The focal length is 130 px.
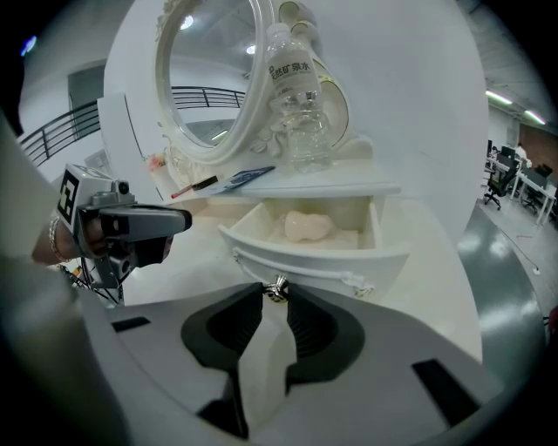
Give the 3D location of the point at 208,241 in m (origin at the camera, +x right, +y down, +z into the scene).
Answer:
(-0.157, 0.048, 0.276)

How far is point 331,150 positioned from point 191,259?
0.341m

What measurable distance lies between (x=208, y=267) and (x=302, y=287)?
0.184 metres

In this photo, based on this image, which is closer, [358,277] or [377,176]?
[358,277]

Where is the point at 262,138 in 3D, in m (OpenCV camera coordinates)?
(-0.033, -0.178, 0.256)

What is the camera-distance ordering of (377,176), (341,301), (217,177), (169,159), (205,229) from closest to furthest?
(341,301), (377,176), (205,229), (217,177), (169,159)

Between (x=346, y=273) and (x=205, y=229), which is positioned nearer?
(x=346, y=273)

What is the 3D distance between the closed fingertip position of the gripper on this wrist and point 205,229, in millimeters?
295

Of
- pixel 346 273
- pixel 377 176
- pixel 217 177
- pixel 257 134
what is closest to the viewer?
pixel 346 273

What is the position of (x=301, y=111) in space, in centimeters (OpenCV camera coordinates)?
(2.8, -13.4, 13.4)

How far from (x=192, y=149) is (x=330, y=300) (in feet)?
1.762

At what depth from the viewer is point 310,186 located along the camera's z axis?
135 mm

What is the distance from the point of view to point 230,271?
0.190 meters

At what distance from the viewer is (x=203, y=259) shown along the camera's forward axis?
9.00 inches

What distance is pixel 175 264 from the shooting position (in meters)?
0.233

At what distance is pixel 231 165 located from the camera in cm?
34.0

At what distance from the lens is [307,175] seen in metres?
0.174

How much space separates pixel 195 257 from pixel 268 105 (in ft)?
1.101

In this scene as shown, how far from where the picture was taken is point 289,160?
0.258m

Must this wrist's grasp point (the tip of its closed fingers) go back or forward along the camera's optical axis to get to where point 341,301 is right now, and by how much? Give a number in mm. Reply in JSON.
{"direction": "back", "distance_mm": 39}

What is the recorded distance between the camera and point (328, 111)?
0.175 m

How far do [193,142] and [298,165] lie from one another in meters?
0.430

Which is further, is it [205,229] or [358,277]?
[205,229]

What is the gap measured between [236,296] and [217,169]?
39.5 cm

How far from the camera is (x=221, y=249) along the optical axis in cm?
24.0

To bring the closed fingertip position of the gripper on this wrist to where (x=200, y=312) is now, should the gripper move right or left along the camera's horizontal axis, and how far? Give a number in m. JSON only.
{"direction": "left", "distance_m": 0.033}

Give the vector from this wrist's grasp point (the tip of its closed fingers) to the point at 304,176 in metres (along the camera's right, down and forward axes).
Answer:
(0.043, -0.113, 0.066)
